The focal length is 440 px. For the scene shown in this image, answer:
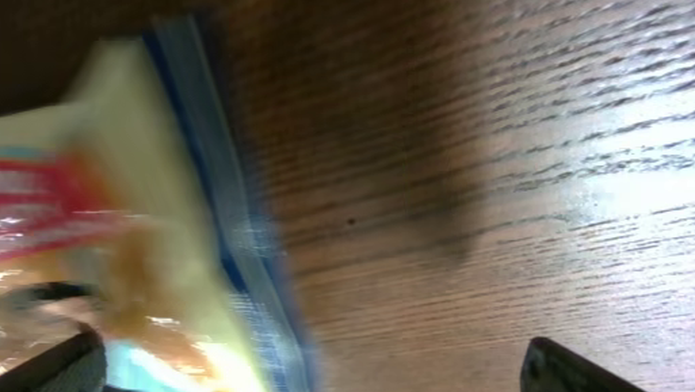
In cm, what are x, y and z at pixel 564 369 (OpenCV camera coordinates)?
(3.9, 3.2, 8.3)

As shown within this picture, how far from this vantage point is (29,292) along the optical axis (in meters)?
0.100

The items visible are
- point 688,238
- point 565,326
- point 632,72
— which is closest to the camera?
point 632,72

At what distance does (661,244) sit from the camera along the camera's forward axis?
4.10 inches

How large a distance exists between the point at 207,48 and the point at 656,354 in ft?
0.459

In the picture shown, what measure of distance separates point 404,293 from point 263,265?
0.127 feet

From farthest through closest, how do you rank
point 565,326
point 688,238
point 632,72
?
point 565,326 > point 688,238 > point 632,72

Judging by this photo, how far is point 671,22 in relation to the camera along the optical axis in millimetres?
76

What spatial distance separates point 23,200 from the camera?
91 mm

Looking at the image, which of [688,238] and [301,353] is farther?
[301,353]

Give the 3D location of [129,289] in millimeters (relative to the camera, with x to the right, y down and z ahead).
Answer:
(-52, 22, 101)

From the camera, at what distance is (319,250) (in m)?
0.113

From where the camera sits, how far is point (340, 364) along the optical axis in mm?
143

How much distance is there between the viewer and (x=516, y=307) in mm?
120

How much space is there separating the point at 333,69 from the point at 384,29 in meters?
0.012

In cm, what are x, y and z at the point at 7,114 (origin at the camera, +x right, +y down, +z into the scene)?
(-7.9, -1.9, 9.5)

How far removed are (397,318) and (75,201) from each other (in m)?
0.088

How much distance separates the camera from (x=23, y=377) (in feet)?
0.220

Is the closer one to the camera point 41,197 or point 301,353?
point 41,197

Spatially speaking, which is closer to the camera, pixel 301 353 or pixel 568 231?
pixel 568 231

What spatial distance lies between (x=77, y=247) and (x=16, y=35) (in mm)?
46

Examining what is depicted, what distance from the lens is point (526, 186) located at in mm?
97

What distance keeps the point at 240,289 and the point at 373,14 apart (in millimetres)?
75
